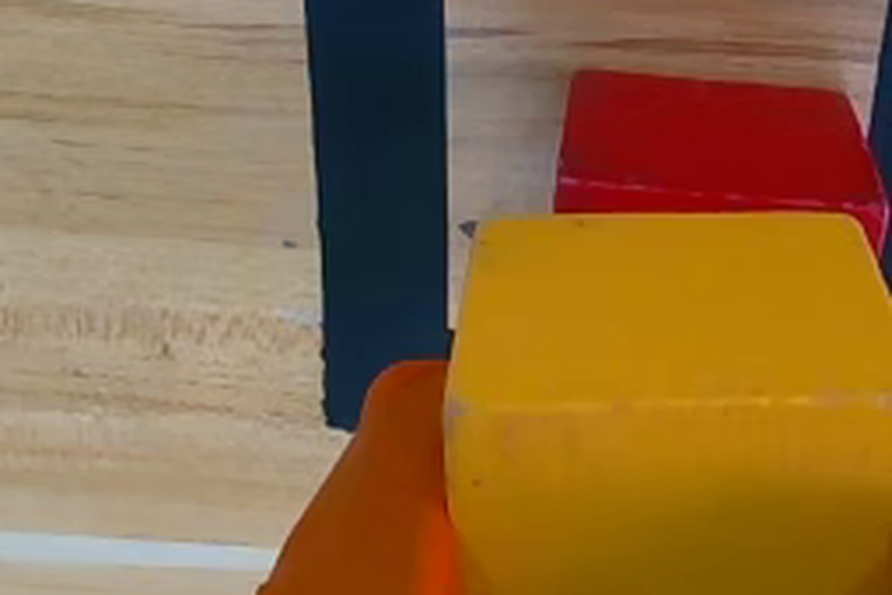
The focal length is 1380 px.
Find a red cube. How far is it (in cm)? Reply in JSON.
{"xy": [655, 145], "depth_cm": 17.4}
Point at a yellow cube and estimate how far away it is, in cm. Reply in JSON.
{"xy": [687, 418], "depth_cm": 11.5}
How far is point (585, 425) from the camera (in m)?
0.115
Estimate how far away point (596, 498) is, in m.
0.119
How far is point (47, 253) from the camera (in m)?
0.216
